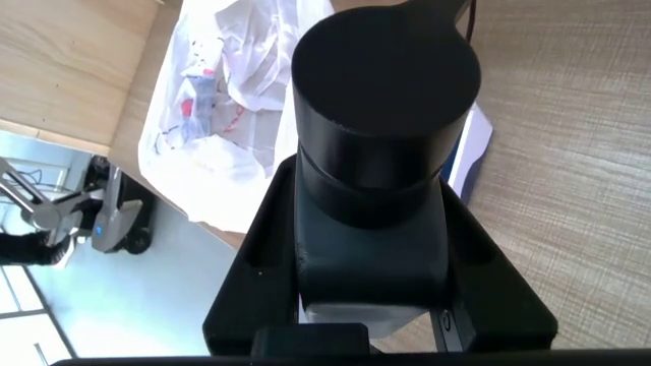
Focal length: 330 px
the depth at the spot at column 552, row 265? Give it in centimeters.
Somewhere near 22.6 cm.
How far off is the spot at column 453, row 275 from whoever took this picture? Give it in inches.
3.2 in.
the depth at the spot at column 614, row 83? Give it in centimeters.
That's 22.2 cm.
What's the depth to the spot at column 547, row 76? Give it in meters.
Looks like 0.246 m.
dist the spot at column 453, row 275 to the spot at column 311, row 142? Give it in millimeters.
They're about 48 mm apart.
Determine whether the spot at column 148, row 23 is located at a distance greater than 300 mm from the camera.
yes
